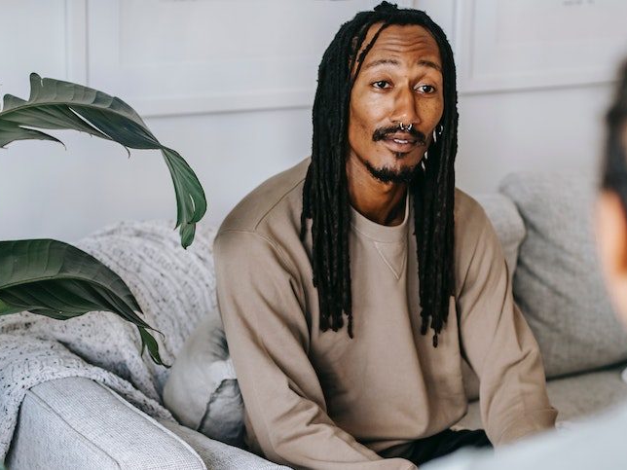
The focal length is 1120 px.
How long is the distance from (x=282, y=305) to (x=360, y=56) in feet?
1.56

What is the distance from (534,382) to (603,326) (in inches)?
28.9

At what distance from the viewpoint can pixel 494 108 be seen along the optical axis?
120 inches

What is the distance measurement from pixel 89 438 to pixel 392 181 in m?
0.70

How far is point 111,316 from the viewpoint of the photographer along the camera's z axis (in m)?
2.09

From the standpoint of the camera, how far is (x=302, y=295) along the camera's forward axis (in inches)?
77.3

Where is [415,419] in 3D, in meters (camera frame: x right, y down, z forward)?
(0.19, 0.34, 2.05)

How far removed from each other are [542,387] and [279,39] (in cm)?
103

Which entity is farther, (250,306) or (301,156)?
(301,156)

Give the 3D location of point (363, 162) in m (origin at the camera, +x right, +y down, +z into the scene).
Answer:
(0.09, -0.13, 2.02)

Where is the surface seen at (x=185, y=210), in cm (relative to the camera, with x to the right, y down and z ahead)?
(-20, -4, 180)

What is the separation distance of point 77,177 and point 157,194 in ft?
0.66

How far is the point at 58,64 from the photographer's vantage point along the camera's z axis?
91.2 inches

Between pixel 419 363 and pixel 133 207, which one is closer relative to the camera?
pixel 419 363

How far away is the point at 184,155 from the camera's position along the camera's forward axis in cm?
255

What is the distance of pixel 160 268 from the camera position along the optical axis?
2244mm

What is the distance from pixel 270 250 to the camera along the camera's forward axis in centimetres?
191

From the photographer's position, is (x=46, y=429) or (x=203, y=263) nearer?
(x=46, y=429)

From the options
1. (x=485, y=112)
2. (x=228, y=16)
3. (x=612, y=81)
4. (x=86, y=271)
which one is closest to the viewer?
(x=612, y=81)

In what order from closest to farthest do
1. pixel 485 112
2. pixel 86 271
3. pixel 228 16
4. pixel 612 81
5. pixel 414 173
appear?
pixel 612 81, pixel 86 271, pixel 414 173, pixel 228 16, pixel 485 112

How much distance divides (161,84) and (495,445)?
41.5 inches

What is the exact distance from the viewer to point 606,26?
3.22 meters

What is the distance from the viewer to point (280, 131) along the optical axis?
2.66m
